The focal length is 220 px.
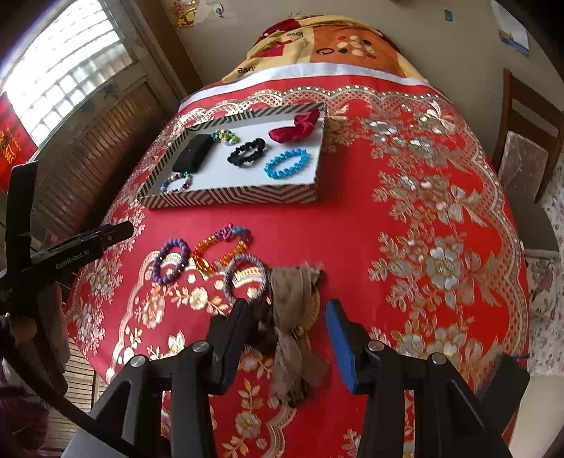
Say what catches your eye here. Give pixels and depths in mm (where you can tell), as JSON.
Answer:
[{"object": "brown scarf scrunchie", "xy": [293, 317], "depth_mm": 181}, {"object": "purple bead bracelet", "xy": [171, 260]}, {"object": "silver-lilac bracelet", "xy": [244, 278]}, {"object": "striped tray", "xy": [232, 196], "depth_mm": 285}]

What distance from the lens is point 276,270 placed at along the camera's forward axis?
0.629 ft

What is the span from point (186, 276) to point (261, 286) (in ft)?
0.37

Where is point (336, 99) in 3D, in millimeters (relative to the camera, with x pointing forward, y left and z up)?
(373, -111, 319)

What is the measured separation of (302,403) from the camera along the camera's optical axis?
0.17 metres

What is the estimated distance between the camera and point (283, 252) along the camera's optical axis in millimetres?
249

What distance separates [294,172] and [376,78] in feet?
1.12

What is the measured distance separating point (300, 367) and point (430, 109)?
49.9 cm

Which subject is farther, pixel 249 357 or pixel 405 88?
pixel 405 88

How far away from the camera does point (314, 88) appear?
386 millimetres

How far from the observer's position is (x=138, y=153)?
0.61m

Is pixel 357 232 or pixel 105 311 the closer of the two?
pixel 357 232

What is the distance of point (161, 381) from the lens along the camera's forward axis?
5.9 cm

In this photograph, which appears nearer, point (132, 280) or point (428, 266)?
point (428, 266)

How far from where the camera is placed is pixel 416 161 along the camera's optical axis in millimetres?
267

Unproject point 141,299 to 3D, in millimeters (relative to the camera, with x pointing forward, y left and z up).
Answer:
(272, 216, -75)

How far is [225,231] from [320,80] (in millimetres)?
412

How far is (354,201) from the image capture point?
25.9 centimetres
